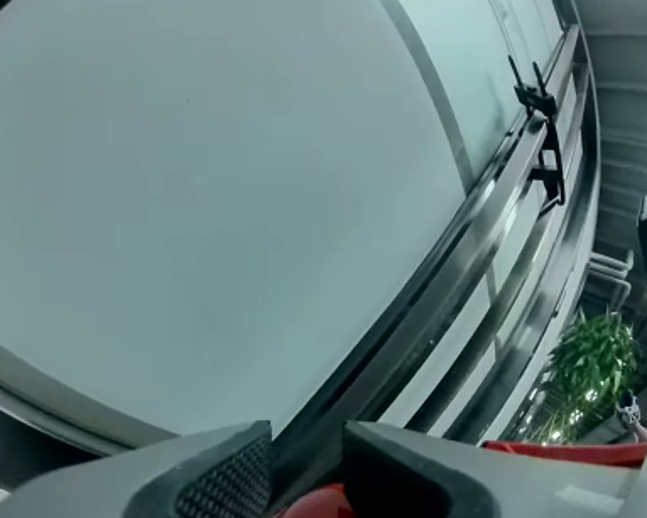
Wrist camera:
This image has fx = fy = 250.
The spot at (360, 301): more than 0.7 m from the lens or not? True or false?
false
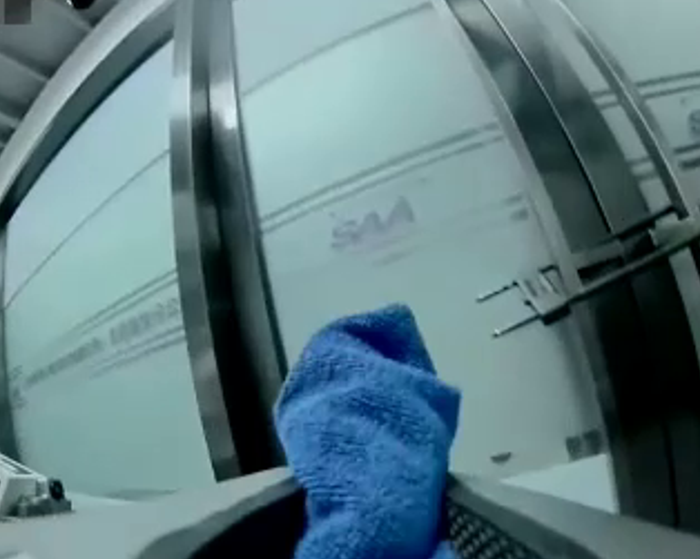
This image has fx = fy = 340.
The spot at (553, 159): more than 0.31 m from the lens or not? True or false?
true
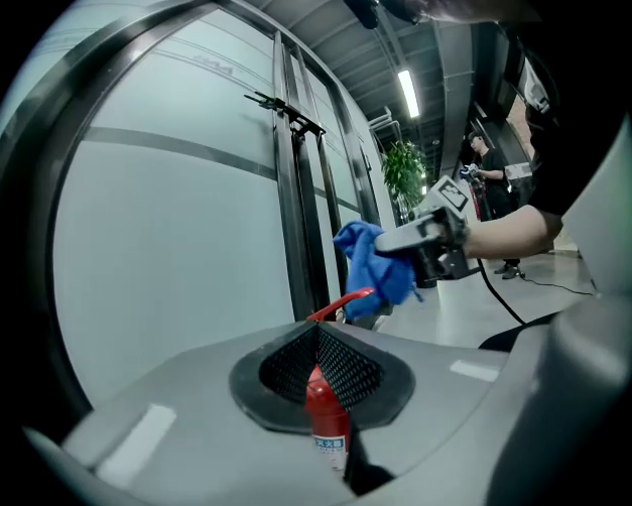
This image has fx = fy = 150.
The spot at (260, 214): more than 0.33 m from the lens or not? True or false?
true
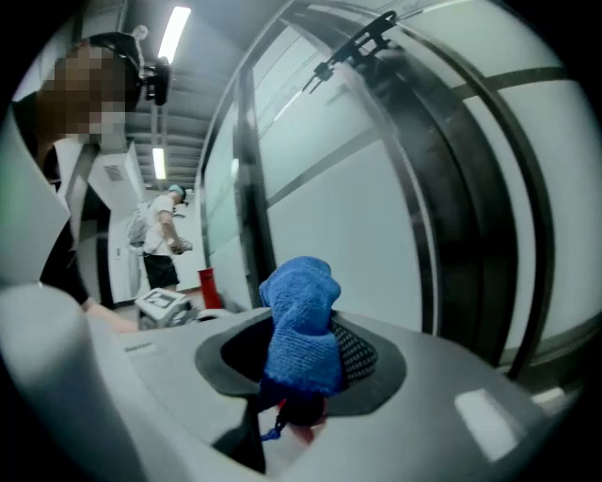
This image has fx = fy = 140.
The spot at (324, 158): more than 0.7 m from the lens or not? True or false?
false
